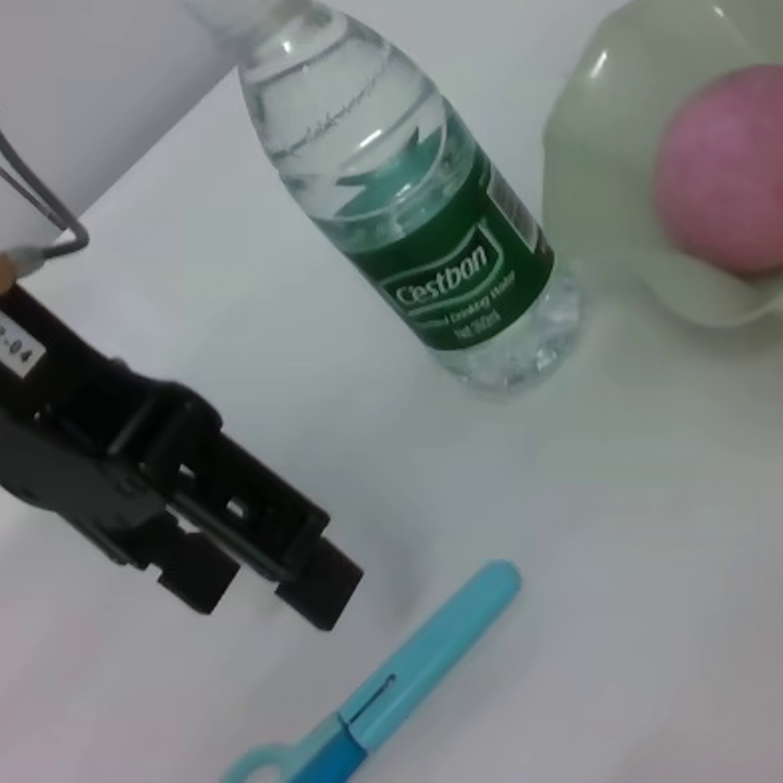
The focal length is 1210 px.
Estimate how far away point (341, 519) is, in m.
0.441
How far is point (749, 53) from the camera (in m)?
0.456
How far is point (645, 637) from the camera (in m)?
0.336
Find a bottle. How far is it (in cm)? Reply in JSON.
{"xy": [391, 193], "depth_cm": 37.5}
